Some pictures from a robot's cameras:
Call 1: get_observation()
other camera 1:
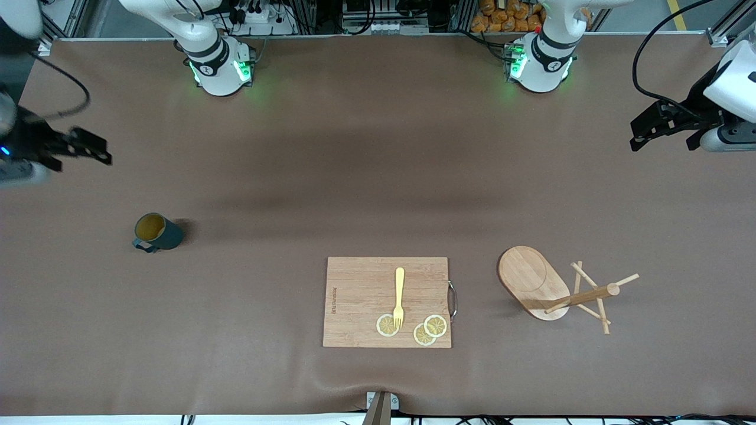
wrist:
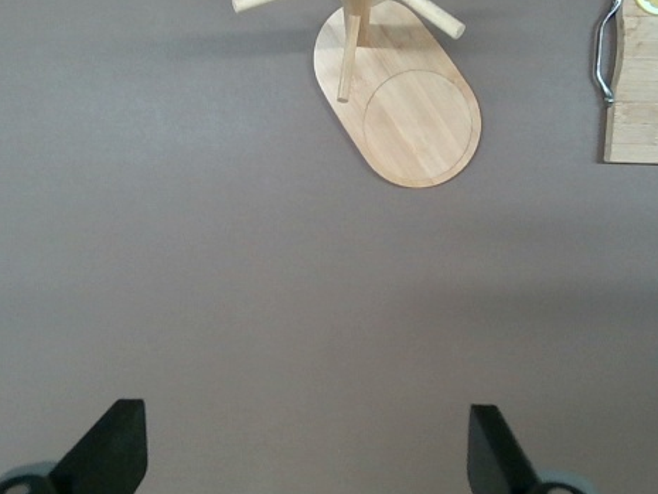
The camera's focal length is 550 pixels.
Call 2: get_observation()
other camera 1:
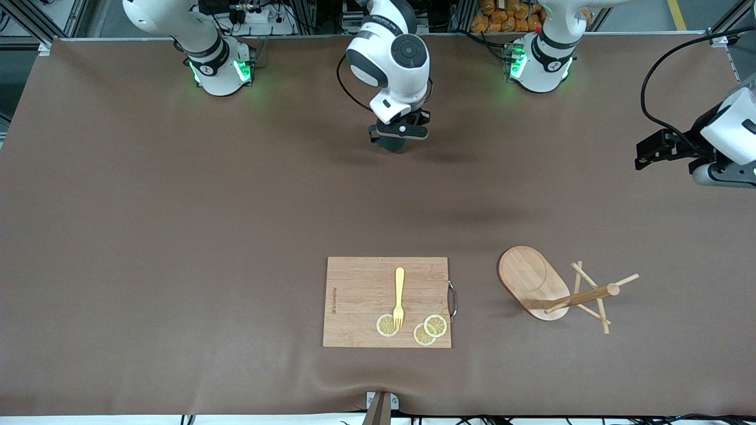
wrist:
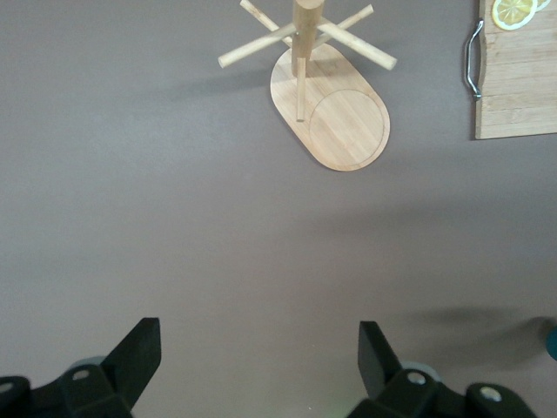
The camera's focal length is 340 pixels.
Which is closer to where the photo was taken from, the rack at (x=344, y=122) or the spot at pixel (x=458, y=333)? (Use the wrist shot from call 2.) the rack at (x=344, y=122)
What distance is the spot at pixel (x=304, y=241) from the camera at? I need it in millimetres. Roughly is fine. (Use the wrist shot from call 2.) 590 mm
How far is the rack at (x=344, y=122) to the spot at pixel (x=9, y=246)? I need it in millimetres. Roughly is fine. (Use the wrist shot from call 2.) 625 mm
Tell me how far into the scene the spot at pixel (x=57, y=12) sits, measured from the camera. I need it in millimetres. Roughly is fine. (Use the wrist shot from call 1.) 603 mm
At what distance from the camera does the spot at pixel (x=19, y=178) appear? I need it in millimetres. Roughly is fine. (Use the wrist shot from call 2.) 573 mm
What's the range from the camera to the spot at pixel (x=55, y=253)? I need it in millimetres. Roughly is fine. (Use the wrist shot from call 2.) 600 mm
